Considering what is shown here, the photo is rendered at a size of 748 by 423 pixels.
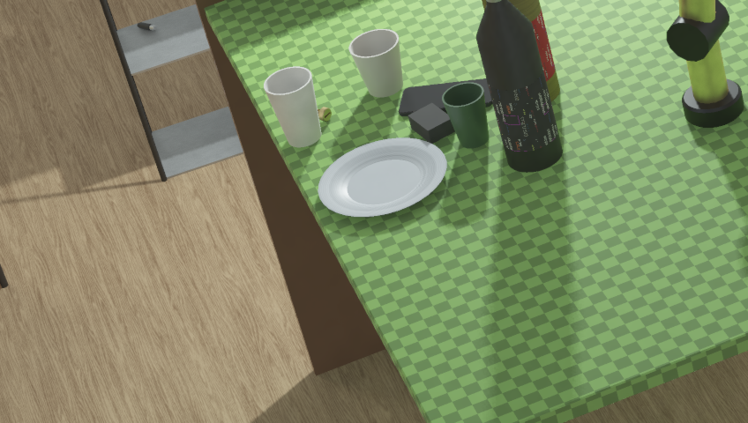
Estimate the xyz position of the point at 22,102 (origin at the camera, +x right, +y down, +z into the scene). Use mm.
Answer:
(-830, -257, 6532)

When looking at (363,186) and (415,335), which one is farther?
(363,186)

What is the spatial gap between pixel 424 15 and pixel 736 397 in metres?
0.95

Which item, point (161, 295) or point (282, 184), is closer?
point (282, 184)

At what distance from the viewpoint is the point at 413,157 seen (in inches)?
172.34

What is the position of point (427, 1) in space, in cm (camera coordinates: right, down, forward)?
(9.2, -36.3, 477.1)

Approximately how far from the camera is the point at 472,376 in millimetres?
3907

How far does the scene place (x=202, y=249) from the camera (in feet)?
19.22

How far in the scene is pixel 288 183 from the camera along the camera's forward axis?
203.67 inches

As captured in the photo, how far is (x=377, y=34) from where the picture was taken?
14.971 ft

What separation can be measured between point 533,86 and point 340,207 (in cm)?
36.2

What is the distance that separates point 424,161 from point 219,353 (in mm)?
1305

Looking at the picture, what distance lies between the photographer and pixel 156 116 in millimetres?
6338

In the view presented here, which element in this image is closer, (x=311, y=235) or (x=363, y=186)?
(x=363, y=186)

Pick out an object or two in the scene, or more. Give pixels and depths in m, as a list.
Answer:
- block [431, 123]: 4.408 m

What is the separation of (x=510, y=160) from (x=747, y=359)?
104.3 centimetres

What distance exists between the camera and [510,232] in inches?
164.01

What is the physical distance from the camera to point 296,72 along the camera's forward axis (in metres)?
4.48
